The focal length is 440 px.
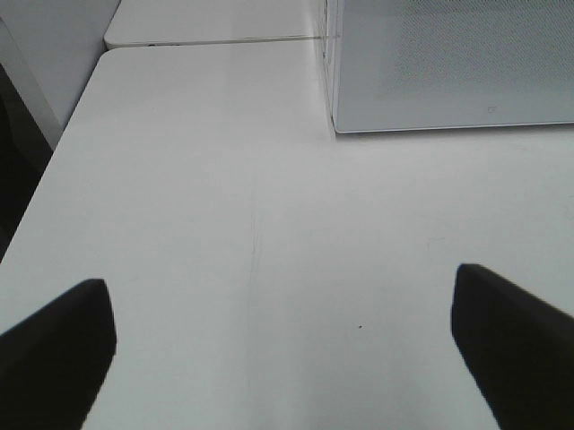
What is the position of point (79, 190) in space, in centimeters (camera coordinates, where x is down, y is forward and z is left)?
(-0.6, 50.9, 23.5)

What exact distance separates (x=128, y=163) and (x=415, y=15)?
1.174 ft

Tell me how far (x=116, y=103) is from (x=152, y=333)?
0.36 m

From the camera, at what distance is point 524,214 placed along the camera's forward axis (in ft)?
1.50

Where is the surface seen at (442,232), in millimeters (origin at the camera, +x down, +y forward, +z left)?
(37, 446, -158)

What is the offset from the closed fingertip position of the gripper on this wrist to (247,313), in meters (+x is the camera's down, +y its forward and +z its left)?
(0.074, 0.277, 0.034)

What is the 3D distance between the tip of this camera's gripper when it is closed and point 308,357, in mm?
269

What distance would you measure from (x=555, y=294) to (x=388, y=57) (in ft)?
0.89

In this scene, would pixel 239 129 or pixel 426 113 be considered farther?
pixel 239 129

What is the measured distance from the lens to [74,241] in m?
0.46

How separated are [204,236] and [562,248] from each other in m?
0.35

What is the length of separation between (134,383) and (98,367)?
0.28 m

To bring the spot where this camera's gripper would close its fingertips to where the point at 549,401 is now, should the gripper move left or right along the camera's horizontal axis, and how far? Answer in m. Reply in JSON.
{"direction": "right", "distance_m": 0.049}

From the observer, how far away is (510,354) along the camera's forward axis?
0.315 ft

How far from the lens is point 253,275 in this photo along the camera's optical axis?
0.42m

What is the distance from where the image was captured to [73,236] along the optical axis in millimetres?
466

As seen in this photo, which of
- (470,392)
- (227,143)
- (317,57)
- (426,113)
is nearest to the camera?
(470,392)

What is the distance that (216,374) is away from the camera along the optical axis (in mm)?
363

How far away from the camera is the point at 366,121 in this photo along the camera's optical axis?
1.707 ft

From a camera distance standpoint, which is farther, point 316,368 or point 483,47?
point 483,47

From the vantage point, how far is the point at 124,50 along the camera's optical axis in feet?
2.33

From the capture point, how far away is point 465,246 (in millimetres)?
434

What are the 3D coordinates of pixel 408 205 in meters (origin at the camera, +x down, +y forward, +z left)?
(0.011, 0.471, -0.131)

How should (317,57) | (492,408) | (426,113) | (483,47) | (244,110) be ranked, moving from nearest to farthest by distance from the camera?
(492,408) < (483,47) < (426,113) < (244,110) < (317,57)

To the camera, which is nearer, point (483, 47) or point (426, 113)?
point (483, 47)

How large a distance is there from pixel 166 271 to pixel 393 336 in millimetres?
219

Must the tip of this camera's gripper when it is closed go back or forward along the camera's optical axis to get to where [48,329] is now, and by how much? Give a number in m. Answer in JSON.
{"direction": "back", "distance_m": 0.029}
